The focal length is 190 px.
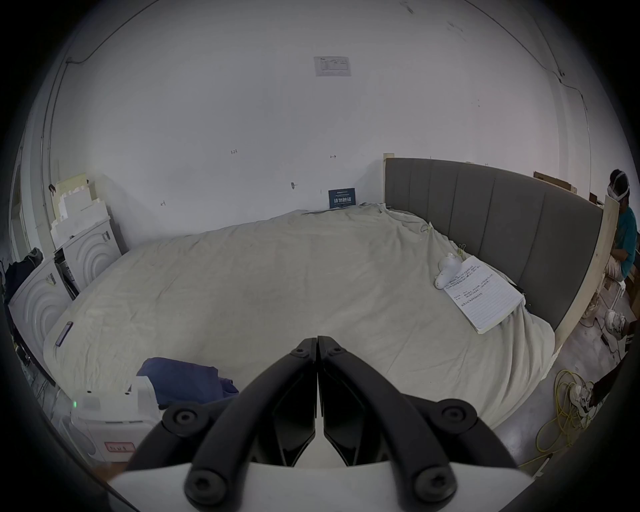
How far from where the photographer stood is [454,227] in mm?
544

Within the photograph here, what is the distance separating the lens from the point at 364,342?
34.0 cm

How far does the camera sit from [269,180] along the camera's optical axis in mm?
1112

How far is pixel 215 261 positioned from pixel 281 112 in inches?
37.06

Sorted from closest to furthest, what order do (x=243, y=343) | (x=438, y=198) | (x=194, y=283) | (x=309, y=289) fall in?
(x=243, y=343)
(x=309, y=289)
(x=194, y=283)
(x=438, y=198)

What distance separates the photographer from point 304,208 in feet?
4.02

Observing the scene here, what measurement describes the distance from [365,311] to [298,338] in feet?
0.53

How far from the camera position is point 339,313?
1.355ft

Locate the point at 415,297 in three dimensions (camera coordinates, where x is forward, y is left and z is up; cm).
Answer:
(41.8, -23.0, -9.9)

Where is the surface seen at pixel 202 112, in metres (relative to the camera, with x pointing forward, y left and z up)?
(0.821, 0.756, 0.925)

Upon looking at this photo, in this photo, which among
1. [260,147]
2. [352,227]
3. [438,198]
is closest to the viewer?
[438,198]

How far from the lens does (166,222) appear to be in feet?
3.64

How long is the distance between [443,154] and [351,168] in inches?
30.95

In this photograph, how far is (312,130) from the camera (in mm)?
1000

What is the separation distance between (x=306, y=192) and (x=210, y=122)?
0.80 metres

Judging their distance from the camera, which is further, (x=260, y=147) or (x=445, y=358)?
(x=260, y=147)

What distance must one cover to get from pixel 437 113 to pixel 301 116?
1015 millimetres

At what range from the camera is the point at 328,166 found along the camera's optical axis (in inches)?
44.10

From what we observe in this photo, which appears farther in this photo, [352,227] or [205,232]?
[205,232]

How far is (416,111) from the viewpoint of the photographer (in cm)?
96.8

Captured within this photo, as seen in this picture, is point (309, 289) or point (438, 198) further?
point (438, 198)

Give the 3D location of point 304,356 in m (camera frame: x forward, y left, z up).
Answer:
(0.081, 0.008, -0.047)

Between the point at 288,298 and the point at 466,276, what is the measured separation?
0.49 metres
